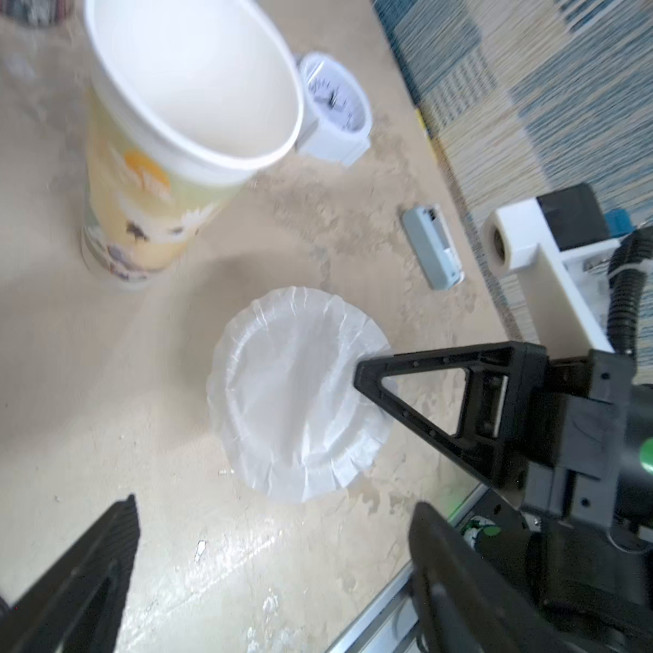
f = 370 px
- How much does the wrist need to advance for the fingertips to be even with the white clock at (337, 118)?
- 41.8cm
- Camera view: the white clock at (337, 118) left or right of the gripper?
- right
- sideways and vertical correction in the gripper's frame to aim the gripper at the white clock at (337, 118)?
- 7.4cm to the right, then 8.9cm up
